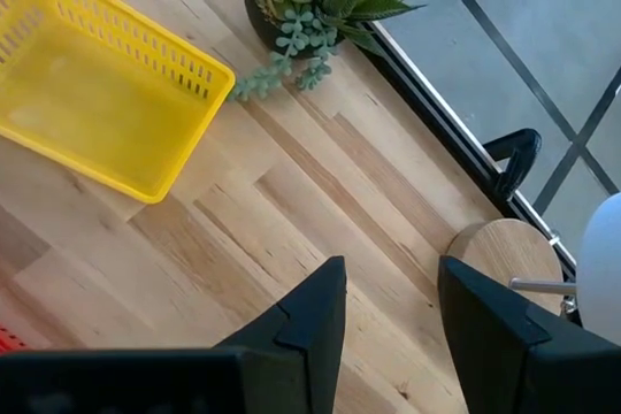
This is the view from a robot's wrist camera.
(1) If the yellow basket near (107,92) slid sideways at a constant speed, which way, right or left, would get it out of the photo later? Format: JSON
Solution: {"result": "right"}
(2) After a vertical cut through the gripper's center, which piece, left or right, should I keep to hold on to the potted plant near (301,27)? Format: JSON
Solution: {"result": "left"}
